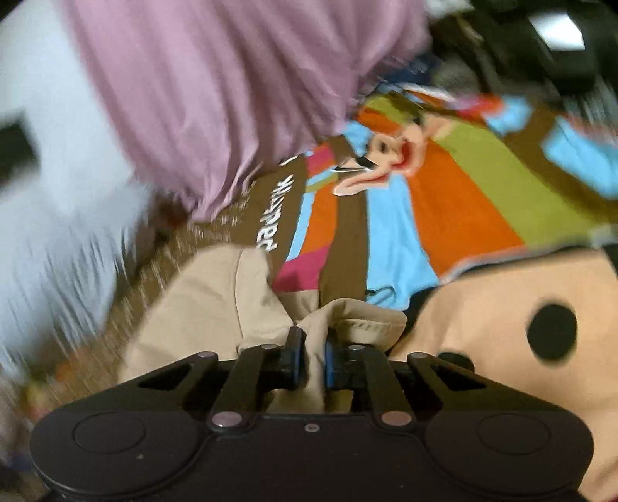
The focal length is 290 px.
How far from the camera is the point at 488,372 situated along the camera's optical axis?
128mm

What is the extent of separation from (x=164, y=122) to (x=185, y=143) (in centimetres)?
16.4

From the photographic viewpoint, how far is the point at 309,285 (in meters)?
0.366

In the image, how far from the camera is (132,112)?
40.30 inches

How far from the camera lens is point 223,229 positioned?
2.598ft

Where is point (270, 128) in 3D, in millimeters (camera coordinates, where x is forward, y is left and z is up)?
(1116, 181, 586)

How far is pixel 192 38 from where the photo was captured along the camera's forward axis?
0.833 metres

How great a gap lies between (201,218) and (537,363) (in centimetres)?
106.1

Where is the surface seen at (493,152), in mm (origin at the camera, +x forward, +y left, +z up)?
(294, -229, 145)

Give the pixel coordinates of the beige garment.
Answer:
(216, 304)

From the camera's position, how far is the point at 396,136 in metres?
0.569

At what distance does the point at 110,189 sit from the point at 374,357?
183.0 centimetres

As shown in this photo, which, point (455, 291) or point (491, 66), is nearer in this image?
point (455, 291)

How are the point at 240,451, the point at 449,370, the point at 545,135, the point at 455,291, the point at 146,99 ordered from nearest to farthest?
the point at 240,451 < the point at 449,370 < the point at 455,291 < the point at 545,135 < the point at 146,99

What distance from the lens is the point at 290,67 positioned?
1016 millimetres

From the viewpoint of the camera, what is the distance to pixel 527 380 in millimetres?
104

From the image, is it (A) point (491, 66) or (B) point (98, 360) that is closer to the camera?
(B) point (98, 360)

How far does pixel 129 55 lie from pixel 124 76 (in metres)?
0.112
